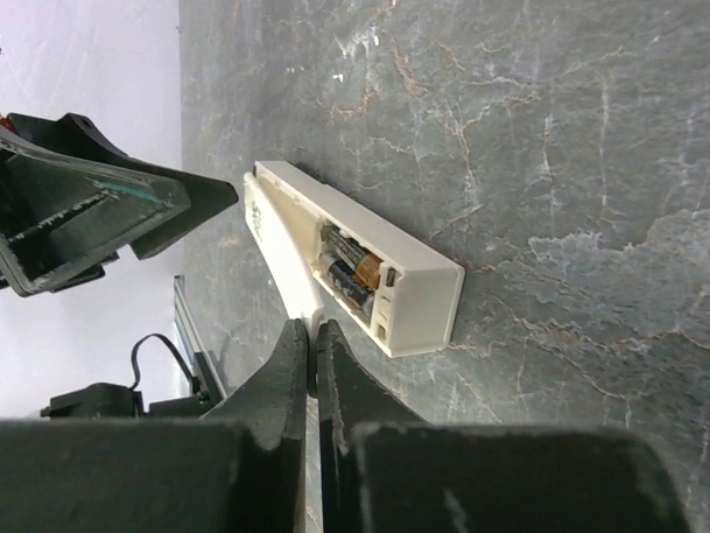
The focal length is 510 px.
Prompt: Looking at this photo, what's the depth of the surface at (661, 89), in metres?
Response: It's about 0.100 m away.

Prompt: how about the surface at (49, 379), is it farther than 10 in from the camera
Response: yes

